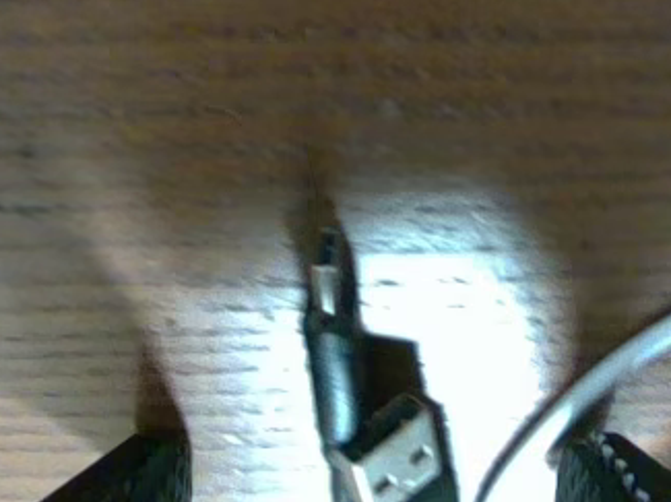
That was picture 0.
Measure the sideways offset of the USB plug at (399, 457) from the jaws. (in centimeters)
0.4 cm to the right
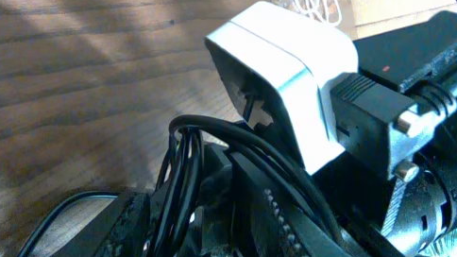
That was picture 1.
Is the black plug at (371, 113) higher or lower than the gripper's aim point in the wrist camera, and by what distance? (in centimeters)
3.3 cm up
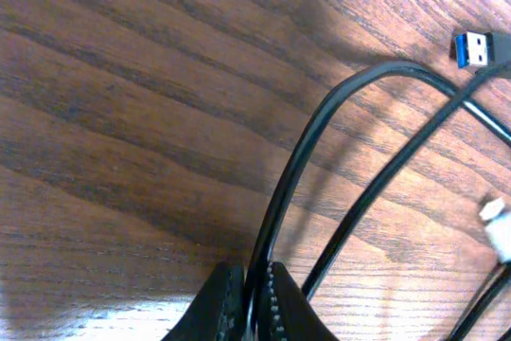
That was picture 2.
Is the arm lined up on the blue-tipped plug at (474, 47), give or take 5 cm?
no
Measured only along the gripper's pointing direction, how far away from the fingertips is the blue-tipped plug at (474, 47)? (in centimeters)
5.4 cm
